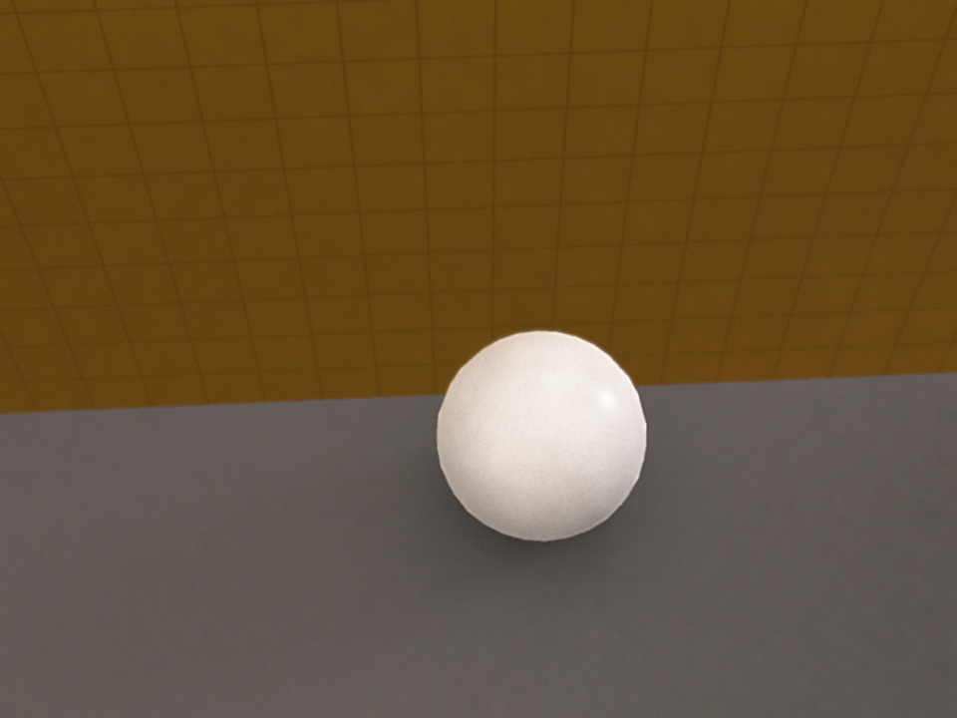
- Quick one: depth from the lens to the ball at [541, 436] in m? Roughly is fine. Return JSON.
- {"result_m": 0.39}
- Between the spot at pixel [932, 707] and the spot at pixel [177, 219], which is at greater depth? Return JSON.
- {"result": "spot at pixel [177, 219]"}
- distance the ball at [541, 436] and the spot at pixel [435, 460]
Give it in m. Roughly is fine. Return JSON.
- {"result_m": 0.07}
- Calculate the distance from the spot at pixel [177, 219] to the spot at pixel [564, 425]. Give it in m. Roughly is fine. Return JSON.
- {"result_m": 0.58}
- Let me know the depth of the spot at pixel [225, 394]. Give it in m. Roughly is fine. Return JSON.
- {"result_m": 1.09}
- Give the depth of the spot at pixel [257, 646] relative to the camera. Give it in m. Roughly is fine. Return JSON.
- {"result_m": 0.41}
